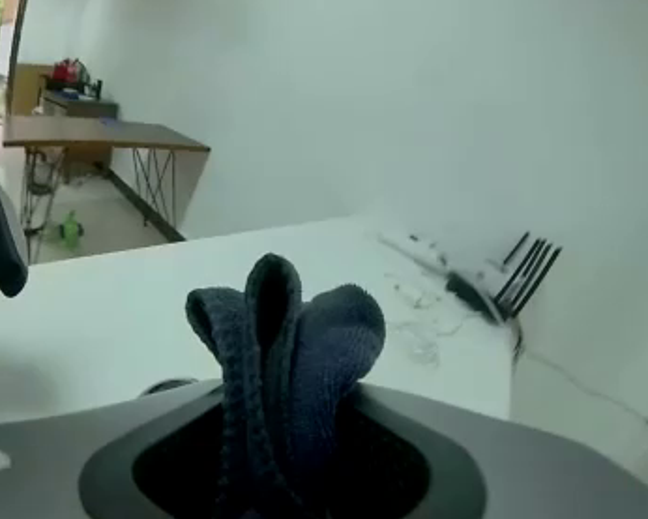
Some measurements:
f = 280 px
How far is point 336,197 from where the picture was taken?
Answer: 110.8 cm.
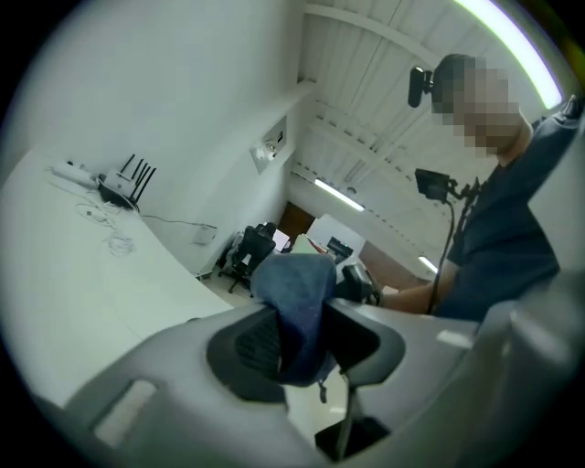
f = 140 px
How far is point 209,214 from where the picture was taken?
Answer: 113.5 cm.
